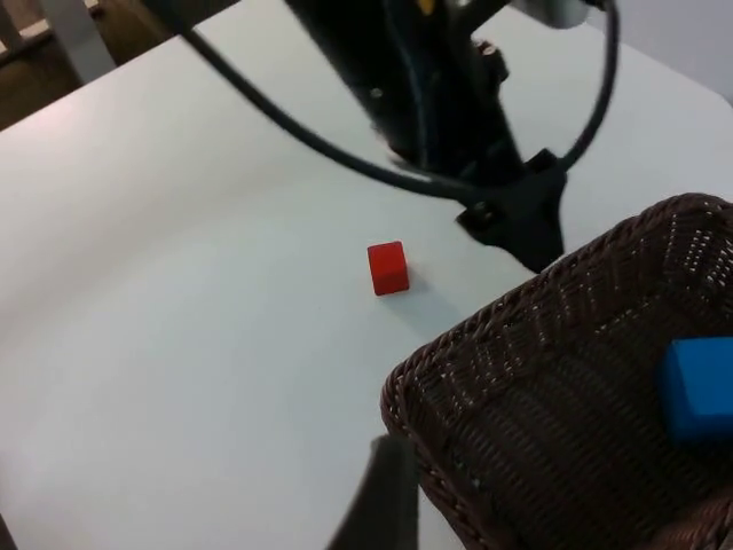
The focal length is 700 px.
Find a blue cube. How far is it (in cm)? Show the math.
Pixel: (696, 391)
Edge pixels: (696, 338), (696, 441)
Apparent size = 441 - 338 = 103 px
Real size ≈ 6.6 cm
Depth = focal length * real size / apparent size = 700 * 6.6 / 103 = 44.9 cm
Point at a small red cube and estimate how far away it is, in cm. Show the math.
Pixel: (388, 267)
Edge pixels: (384, 243), (393, 293)
Apparent size = sqrt((393 - 384)^2 + (293 - 243)^2) = 51 px
Real size ≈ 4.1 cm
Depth = focal length * real size / apparent size = 700 * 4.1 / 51 = 56.3 cm
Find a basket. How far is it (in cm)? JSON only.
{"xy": [515, 379], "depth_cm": 49.5}
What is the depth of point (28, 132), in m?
0.74
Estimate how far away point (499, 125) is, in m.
0.34
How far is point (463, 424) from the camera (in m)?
0.48
